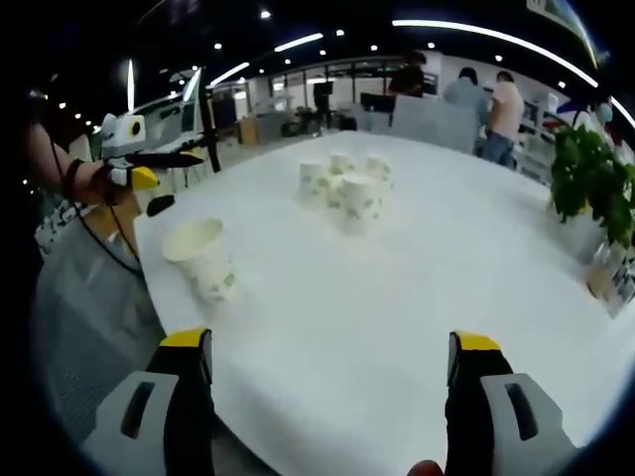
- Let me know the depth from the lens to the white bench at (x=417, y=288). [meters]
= 0.233
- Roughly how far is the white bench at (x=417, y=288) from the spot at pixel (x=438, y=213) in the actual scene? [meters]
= 0.204
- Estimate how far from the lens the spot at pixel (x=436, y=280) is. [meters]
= 0.240
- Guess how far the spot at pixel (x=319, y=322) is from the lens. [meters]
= 0.205
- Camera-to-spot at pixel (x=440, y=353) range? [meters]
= 0.163
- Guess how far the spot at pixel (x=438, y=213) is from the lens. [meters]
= 0.369
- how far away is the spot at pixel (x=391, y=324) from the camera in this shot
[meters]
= 0.197
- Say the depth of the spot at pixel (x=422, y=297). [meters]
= 0.222
